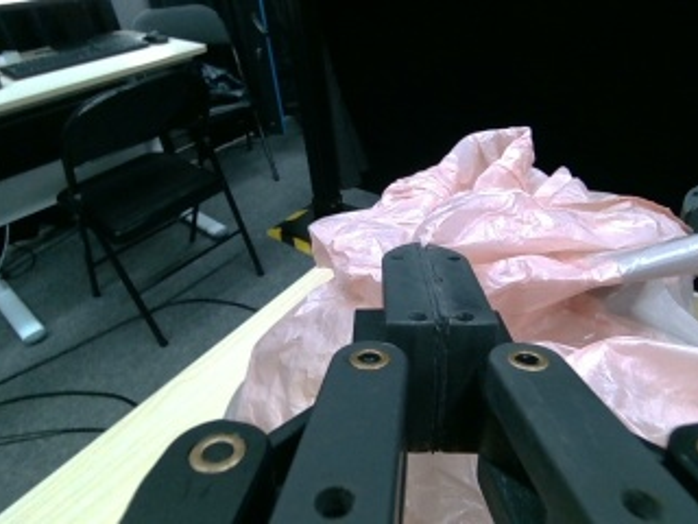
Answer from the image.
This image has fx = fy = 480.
camera-nearest of the surface at (640, 68) and the surface at (459, 363) - the surface at (459, 363)
the surface at (27, 453) distance to camera - 51.4 inches
Euclidean distance the surface at (27, 453) to the surface at (339, 210) - 49.6 inches
the surface at (339, 210) distance from viewpoint - 76.8 inches
the surface at (256, 232)/the surface at (99, 496) farther from lens - the surface at (256, 232)
viewer distance to the surface at (461, 343) - 3.3 inches
